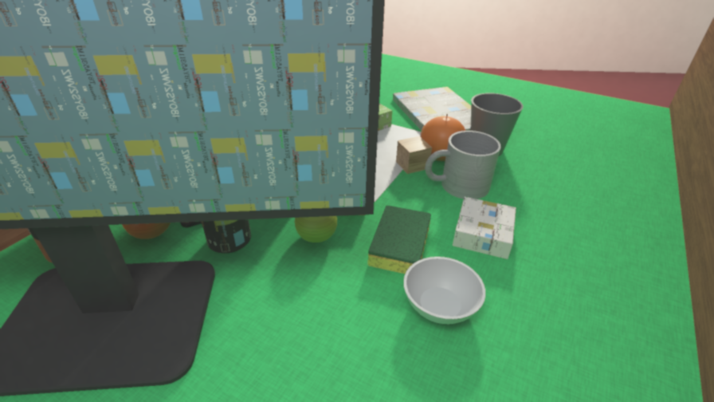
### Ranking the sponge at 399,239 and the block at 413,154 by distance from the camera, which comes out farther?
block

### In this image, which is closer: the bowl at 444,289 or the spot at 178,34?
spot at 178,34

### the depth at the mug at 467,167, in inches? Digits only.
25.7

